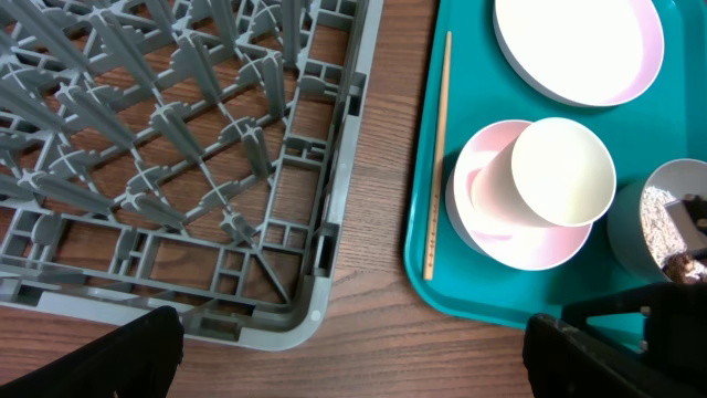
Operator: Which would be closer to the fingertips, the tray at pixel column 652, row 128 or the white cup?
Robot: white cup
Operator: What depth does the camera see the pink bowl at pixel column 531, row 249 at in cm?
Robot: 28.3
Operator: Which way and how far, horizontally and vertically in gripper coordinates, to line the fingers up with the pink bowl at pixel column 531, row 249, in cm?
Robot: right 14.1; down 8.7
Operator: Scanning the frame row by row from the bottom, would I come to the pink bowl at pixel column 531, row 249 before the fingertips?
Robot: no
